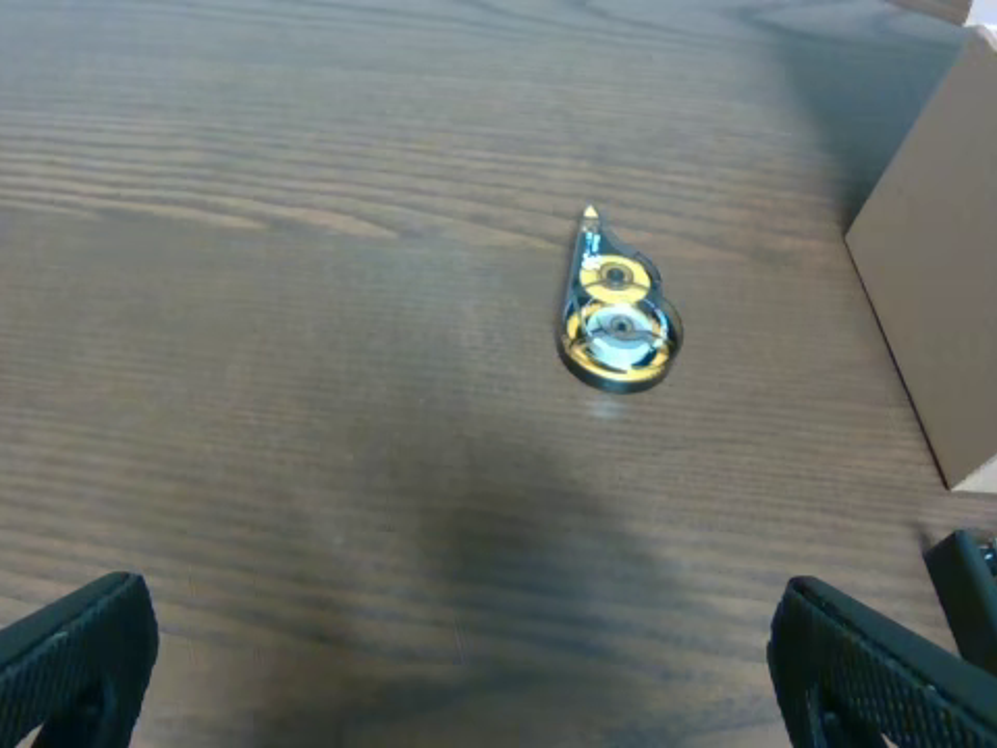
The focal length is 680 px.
planar end effector move to the box located at (981,239) (inches; count left and down as positive) ... (-7.0, -0.5)
fingertip distance (the tape roller) (inches) ... 7.2
the box located at (981,239) camera range (inches) ... 9.0
